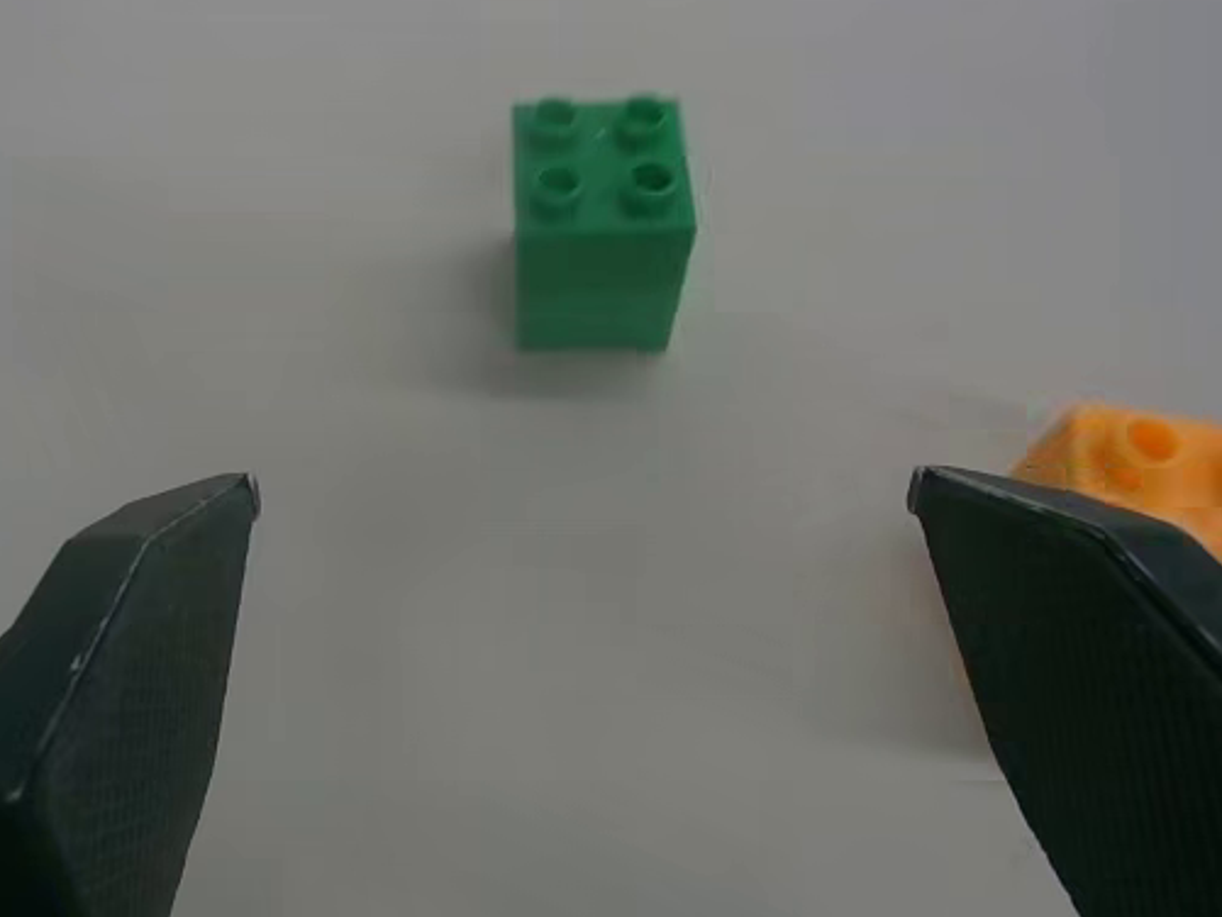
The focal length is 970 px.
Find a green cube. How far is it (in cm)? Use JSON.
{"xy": [603, 220], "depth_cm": 15.4}
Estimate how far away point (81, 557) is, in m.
0.072
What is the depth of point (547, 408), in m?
0.177
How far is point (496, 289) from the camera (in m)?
0.188
